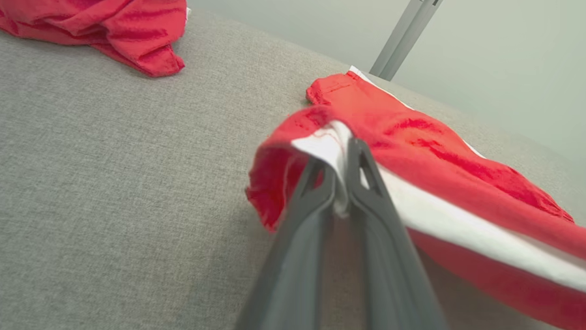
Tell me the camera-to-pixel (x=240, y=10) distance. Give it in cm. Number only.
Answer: 70
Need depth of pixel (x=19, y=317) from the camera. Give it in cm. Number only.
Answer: 15
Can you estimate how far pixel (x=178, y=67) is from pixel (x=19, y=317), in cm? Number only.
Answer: 20
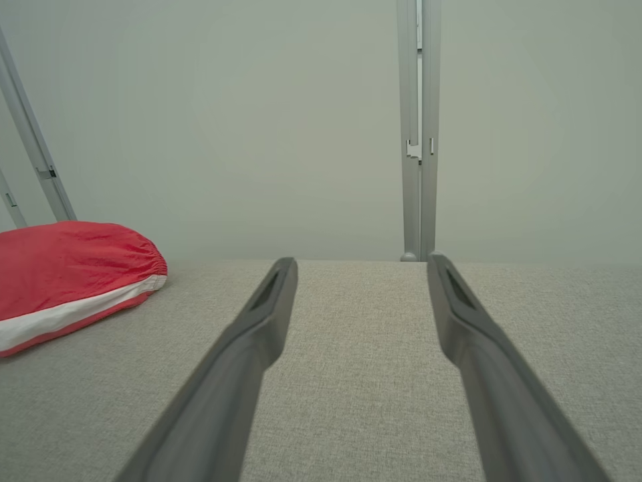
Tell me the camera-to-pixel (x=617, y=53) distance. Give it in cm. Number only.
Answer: 52
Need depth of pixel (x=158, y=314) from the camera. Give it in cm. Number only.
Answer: 41
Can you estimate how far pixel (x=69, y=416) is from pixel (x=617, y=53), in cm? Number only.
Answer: 91
